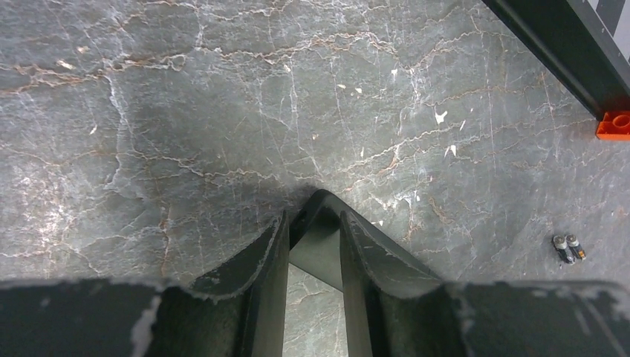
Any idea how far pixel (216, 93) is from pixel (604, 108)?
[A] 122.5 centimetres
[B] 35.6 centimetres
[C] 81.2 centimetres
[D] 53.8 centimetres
B
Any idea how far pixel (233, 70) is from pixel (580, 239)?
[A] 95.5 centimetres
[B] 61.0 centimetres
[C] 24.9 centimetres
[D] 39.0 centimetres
D
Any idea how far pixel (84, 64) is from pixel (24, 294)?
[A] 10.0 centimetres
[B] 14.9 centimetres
A
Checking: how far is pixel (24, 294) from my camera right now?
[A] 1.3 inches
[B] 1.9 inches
A
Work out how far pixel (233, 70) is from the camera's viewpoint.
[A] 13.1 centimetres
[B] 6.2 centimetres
A
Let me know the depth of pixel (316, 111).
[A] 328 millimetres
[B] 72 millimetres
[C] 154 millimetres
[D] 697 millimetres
C
